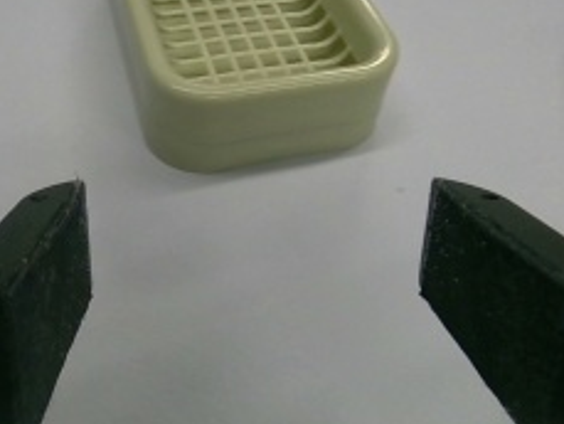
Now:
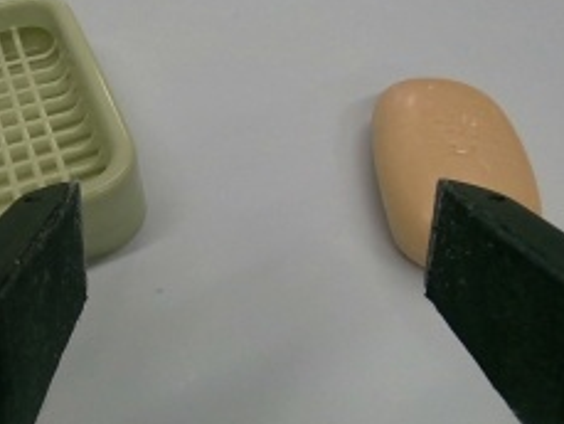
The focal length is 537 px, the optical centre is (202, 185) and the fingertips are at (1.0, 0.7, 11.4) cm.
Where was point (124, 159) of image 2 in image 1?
[382, 51]
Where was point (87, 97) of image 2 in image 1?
out of view
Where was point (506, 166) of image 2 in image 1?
out of view
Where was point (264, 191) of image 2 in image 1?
[494, 115]
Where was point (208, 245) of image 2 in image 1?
[442, 156]
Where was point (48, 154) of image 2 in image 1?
[289, 46]
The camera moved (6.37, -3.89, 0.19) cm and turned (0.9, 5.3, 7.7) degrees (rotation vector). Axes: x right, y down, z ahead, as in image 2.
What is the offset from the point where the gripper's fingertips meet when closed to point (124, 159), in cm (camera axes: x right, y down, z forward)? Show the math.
In image 1: (382, 51)
Lens distortion: small
Corrected for the turn = (382, 51) rotated by (-0.9, -5.3, -7.7) degrees = (310, 44)
Disparity in x = 310 - 124 = 186 px
Pixels from centre = 310 - 202 = 108 px
Depth = (focal length * move right - pixels from centre * move ahead) / disparity = (537 * 6.37 - 108 * 0.19) / 186 = (3420.69 - 20.52) / 186 = 3400.17 / 186 = 18.3 cm
Right of the camera = (x - centre x) * depth / focal length = (124 - 202) * 18.3 / 537 = -2.7 cm
Down from the camera = (y - centre y) * depth / focal length = (159 - 185) * 18.3 / 537 = -0.9 cm
From the fingertips = (right, down, depth) - fingertips = (-2.7, -0.9, 18.3) - (1.0, 0.7, 11.4) = (-3.7, -1.6, 6.9) cm
Is that point where the fingertips would close? no
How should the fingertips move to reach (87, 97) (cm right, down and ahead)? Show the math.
In image 1: out of view, so can't triangulate
Estimated depth ≈ 20.0 cm
Right of the camera = (x - centre x) * depth / focal length = (87 - 202) * 20.0 / 537 = -4.3 cm
Down from the camera = (y - centre y) * depth / focal length = (97 - 185) * 20.0 / 537 = -3.3 cm
From the fingertips = (right, down, depth) - fingertips = (-4.3, -3.3, 20.0) - (1.0, 0.7, 11.4) = (-5.3, -4.0, 8.6) cm
Is that point where the fingertips would close? no
